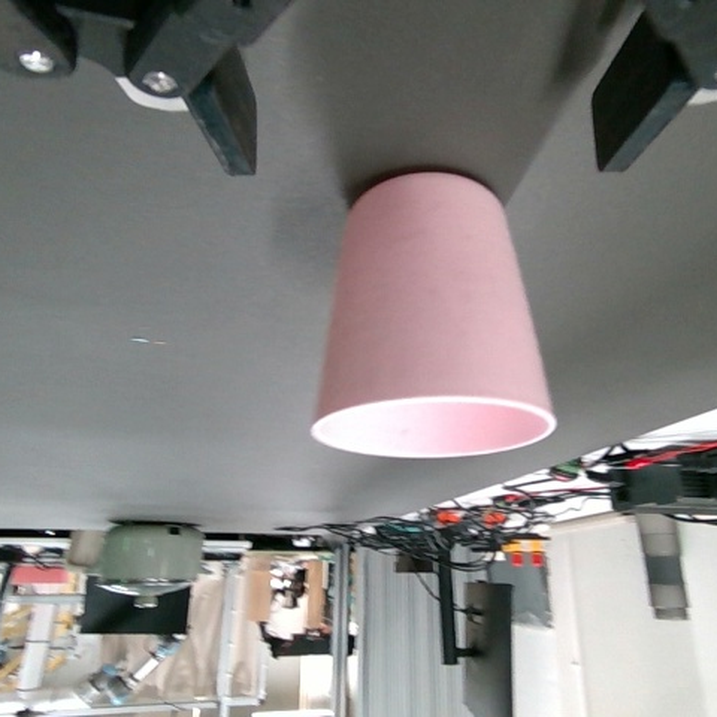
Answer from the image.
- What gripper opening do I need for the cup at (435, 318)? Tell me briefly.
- Probably around 0.062 metres.
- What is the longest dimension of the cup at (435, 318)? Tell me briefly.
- Roughly 0.101 metres at its longest.
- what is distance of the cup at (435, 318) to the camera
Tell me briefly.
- Estimated at 0.162 metres.
